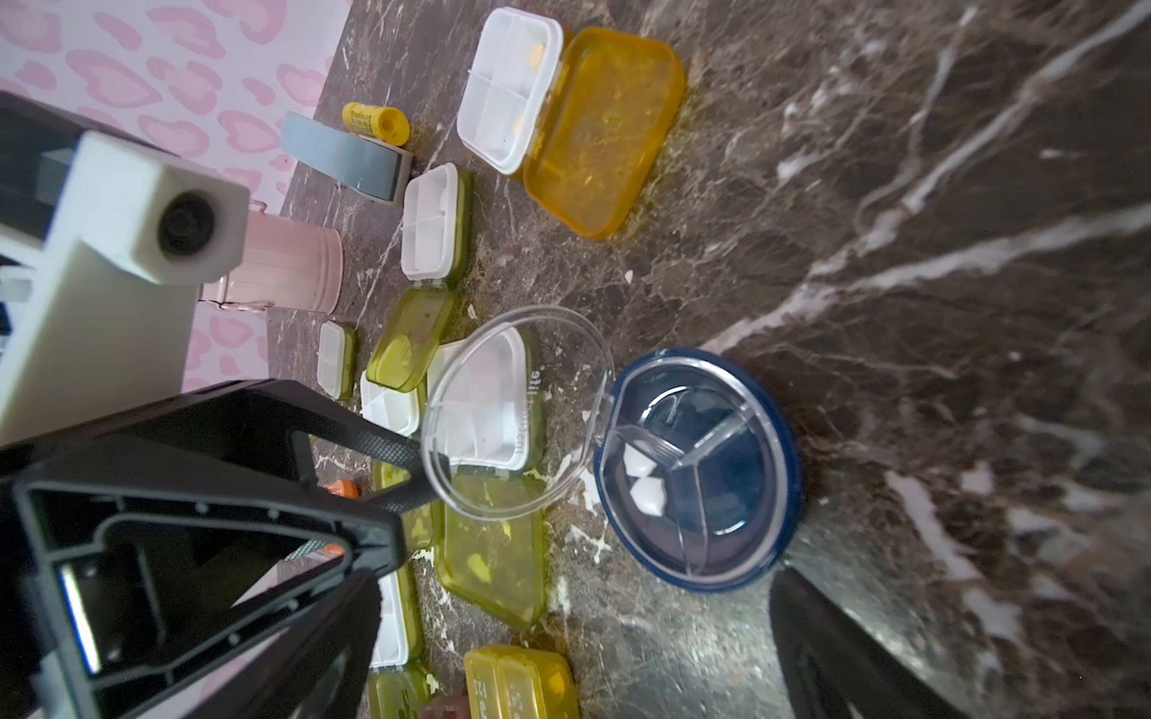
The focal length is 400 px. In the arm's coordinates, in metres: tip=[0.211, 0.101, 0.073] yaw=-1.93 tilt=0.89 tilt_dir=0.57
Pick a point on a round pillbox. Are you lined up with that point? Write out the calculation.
Round pillbox: at (696, 472)
Spot straight below the gripper: (692, 525)
Gap right in the image ≈ -0.001 m
Gap up in the image ≈ 0.016 m
Image right, in the arm's axes = (cos(yaw), sin(yaw)) = (cos(-1.93), sin(-1.93)) = (-0.352, -0.936)
Image up, in the arm's axes = (-sin(yaw), cos(yaw)) = (0.936, -0.352)
Move = gap right · image right + gap up · image up = -0.001 · (-0.352, -0.936) + 0.016 · (0.936, -0.352) = (0.015, -0.005) m
New position = tip + move = (0.211, 0.101) + (0.015, -0.005) = (0.226, 0.096) m
Distance to move = √(0.015² + (-0.005)²) = 0.016 m
Lined up (within 0.02 m)? 0.016 < 0.02, so yes
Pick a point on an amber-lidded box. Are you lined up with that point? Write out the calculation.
Amber-lidded box: at (598, 132)
Spot straight below the gripper: (692, 525)
Gap right in the image ≈ -0.052 m
Gap up in the image ≈ 0.149 m
Image right, in the arm's axes = (cos(yaw), sin(yaw)) = (cos(-1.93), sin(-1.93)) = (-0.352, -0.936)
Image up, in the arm's axes = (-sin(yaw), cos(yaw)) = (0.936, -0.352)
Move = gap right · image right + gap up · image up = -0.052 · (-0.352, -0.936) + 0.149 · (0.936, -0.352) = (0.158, -0.004) m
New position = tip + move = (0.211, 0.101) + (0.158, -0.004) = (0.369, 0.097) m
Distance to move = √(0.158² + (-0.004)²) = 0.158 m
Lined up (within 0.02 m)? 0.158 ≥ 0.02, so no
